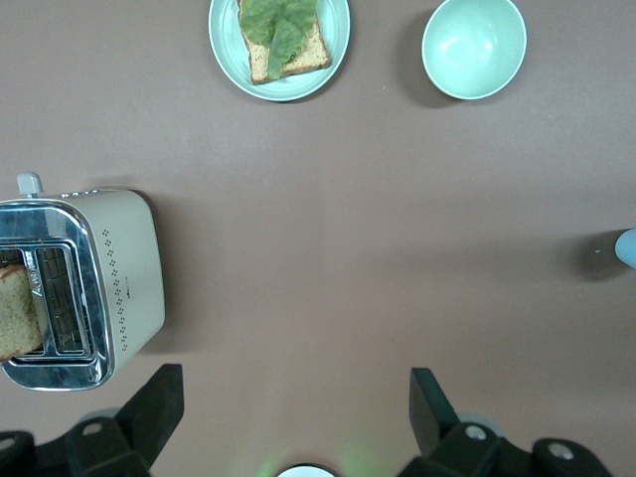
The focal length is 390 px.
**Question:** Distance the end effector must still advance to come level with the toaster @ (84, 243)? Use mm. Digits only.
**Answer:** 295

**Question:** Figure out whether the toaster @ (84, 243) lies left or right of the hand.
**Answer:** left

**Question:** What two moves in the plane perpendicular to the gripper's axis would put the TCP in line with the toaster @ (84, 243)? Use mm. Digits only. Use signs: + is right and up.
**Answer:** -272, 35

